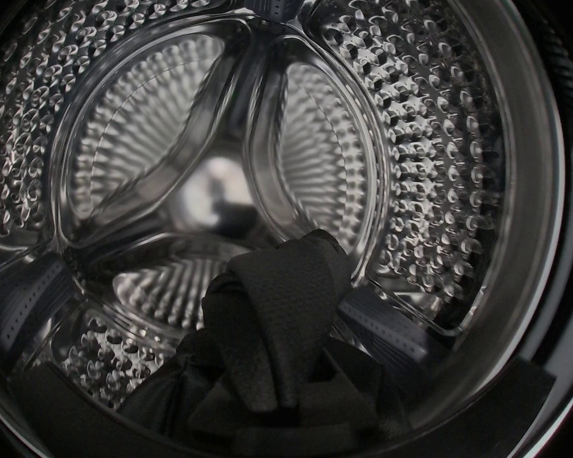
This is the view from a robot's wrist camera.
Which has more distance from the camera: the spot at pixel 395,257 or the spot at pixel 383,327?
=> the spot at pixel 395,257
I need to know which is nearer the camera, the spot at pixel 132,240 or the spot at pixel 374,330.
=> the spot at pixel 132,240
quick check: the spot at pixel 124,256 or the spot at pixel 351,234 closer to cam?
=> the spot at pixel 124,256
What is the depth value of the spot at pixel 340,326?
=> 243 mm
Measure how far the spot at pixel 340,326 and the spot at pixel 395,257 are from each other.
=> 137 mm
